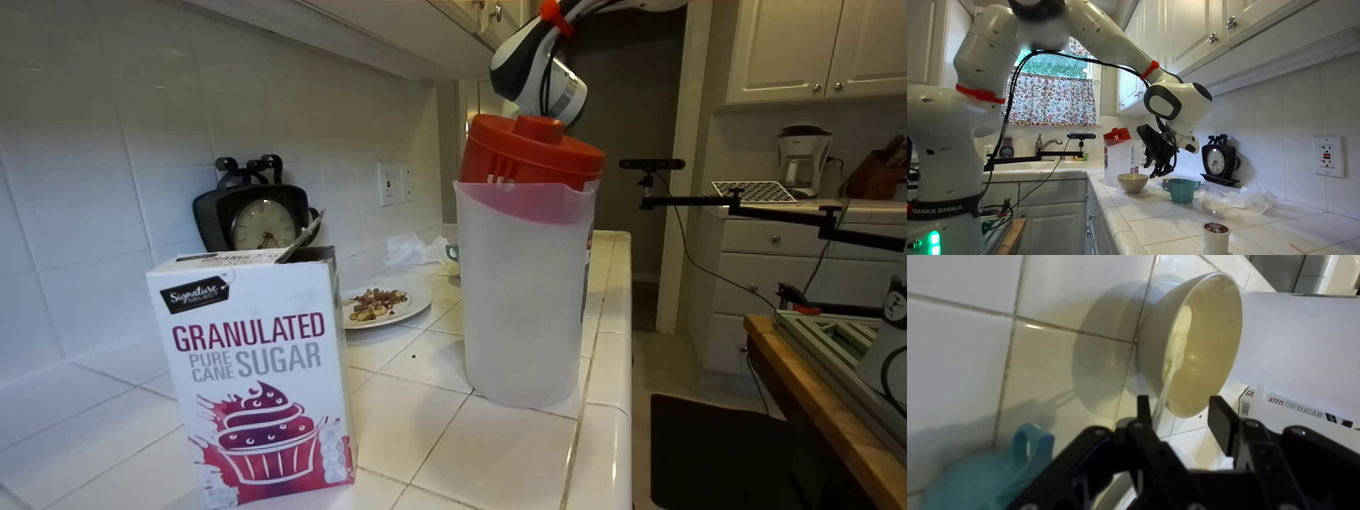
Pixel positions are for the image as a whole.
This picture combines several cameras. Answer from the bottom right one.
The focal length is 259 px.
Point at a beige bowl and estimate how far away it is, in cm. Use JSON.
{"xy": [1154, 336], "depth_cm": 19.4}
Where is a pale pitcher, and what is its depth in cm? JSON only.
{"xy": [978, 477], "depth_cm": 13.5}
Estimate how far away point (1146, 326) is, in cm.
21.0
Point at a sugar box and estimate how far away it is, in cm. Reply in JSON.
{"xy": [1289, 414], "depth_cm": 25.7}
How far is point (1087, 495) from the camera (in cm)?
10.1
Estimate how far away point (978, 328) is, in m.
0.148
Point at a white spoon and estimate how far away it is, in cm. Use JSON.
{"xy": [1176, 355], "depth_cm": 26.8}
